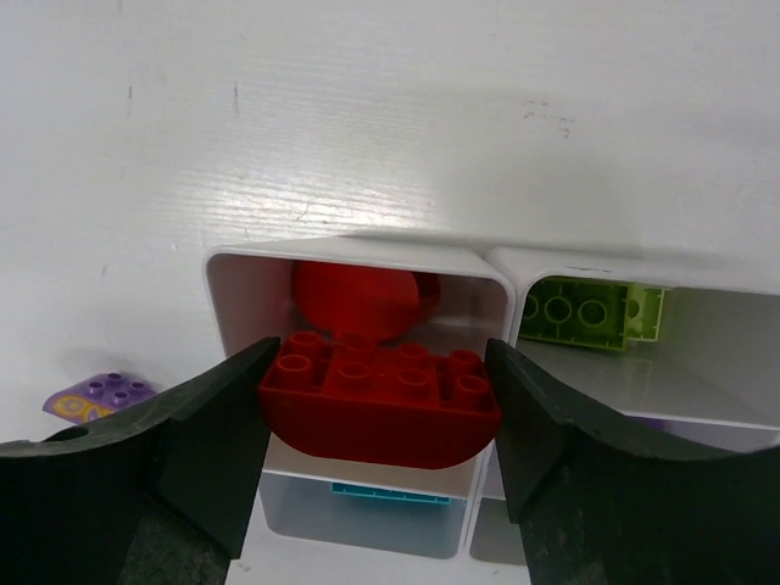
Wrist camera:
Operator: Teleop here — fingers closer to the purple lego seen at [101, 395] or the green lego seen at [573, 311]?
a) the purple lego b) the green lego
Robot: b
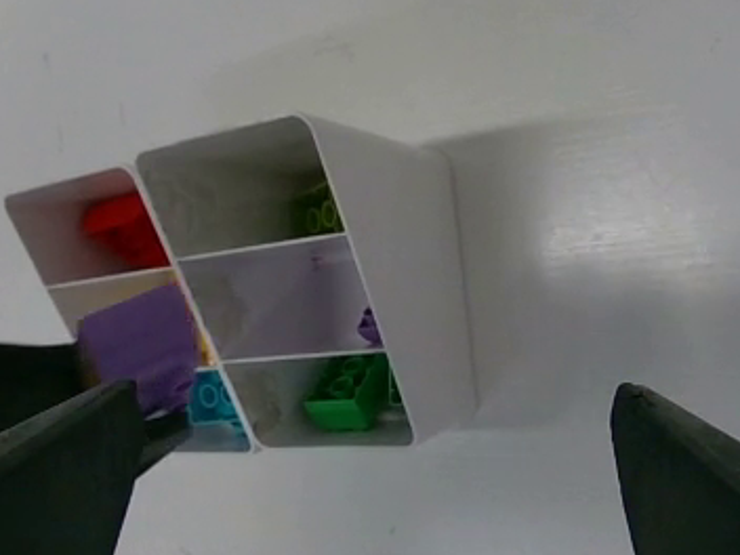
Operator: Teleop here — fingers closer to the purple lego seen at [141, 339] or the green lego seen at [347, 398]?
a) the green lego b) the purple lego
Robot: b
